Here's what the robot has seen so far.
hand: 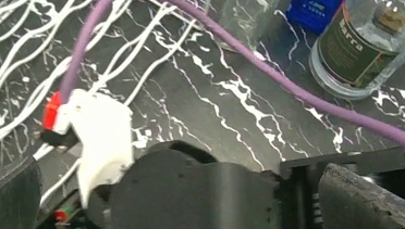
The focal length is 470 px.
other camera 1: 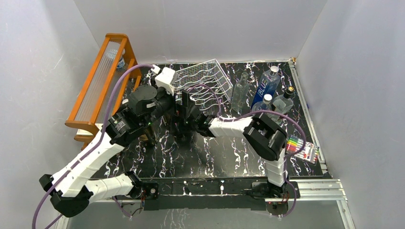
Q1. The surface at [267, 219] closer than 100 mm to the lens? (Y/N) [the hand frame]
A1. N

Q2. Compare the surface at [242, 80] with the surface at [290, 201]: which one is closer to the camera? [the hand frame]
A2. the surface at [290, 201]

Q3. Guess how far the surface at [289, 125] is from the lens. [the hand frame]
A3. 547 mm

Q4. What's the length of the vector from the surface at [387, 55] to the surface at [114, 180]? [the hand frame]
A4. 314 mm

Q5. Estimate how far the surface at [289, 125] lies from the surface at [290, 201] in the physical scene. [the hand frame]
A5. 286 mm

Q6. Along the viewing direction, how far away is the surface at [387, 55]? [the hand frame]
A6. 478 mm

